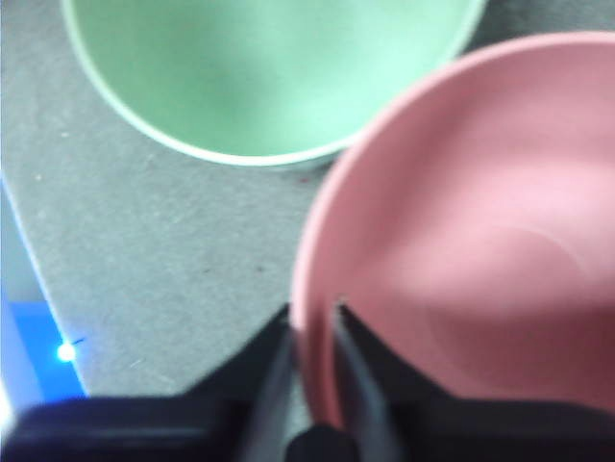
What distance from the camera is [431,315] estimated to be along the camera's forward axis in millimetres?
168

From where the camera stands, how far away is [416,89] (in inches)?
4.23

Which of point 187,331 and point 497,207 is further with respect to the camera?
point 187,331

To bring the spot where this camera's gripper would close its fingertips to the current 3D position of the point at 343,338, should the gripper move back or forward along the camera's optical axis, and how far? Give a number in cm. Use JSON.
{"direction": "back", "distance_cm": 2.7}

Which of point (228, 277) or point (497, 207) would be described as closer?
point (497, 207)

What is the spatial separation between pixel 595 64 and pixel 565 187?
59 millimetres

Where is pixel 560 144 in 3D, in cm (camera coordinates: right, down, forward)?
(8.2, -2.8, 14.5)

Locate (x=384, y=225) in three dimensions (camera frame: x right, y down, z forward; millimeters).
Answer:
(24, -1, 152)

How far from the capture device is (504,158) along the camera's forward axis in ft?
0.50

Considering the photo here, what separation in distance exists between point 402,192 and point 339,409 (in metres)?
0.07

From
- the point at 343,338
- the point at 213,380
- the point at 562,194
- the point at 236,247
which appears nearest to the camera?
the point at 213,380

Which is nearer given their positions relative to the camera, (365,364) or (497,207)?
(365,364)

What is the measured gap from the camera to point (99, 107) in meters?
0.22

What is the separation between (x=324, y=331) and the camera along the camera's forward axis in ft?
0.40

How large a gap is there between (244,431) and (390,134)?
3.13 inches

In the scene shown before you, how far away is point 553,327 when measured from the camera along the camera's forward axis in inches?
6.54

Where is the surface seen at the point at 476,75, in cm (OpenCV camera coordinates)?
(4.1, -3.9, 11.0)

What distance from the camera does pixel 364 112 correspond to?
20.2 cm

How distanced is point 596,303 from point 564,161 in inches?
2.20

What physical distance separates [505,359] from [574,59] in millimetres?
110

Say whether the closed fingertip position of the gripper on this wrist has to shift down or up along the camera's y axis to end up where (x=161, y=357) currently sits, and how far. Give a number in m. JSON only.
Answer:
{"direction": "down", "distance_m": 0.035}

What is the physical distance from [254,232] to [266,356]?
0.12 m

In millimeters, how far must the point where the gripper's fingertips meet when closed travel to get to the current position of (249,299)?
79

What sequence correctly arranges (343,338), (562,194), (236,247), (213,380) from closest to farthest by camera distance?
(213,380), (343,338), (562,194), (236,247)

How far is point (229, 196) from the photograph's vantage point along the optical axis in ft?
0.68

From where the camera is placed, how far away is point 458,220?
0.17m

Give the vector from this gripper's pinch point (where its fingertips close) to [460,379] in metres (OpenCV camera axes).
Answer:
(0.054, 0.030, 0.029)
